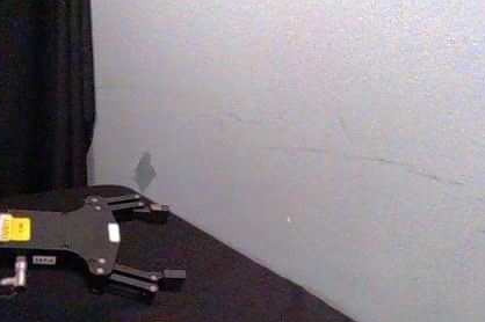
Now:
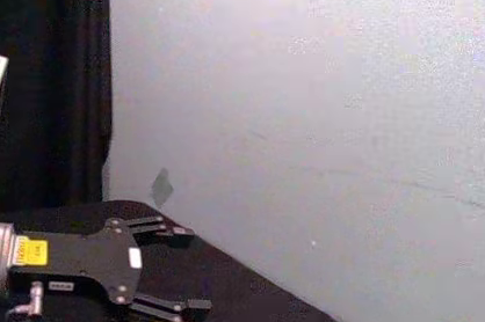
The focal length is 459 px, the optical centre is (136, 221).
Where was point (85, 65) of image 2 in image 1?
[67, 52]
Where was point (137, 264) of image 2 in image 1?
[116, 238]
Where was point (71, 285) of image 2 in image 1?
[53, 259]
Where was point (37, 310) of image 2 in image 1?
[22, 283]
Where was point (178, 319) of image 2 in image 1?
[154, 287]
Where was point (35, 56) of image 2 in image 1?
[17, 44]
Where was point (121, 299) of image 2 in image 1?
[100, 270]
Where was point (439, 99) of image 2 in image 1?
[401, 78]
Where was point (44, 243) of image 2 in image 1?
[27, 220]
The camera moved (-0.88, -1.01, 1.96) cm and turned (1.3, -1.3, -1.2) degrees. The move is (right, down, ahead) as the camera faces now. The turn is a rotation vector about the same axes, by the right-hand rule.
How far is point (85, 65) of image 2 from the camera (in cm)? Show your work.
In image 1: (67, 52)
Lens distortion: small
Corrected for the turn = (67, 52) rotated by (-1.3, 1.3, 1.2) degrees = (82, 63)
Parallax in x = 82 - 85 = -3 px, too small to triangulate
Estimated depth ~ 89.9 cm
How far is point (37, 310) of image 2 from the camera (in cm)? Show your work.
In image 1: (22, 283)
Lens distortion: small
Corrected for the turn = (22, 283) rotated by (-1.3, 1.3, 1.2) degrees = (31, 291)
Parallax in y = 291 - 310 = -19 px
Pixels from centre = 291 - 221 = 70 px
Depth = (focal length * move down - pixels from centre * move ahead) / parallax = (459 * (-1.01) - 70 * 1.96) / (-19) = (-463.59 - 137.2) / (-19) = -600.79 / (-19) = 31.6 cm
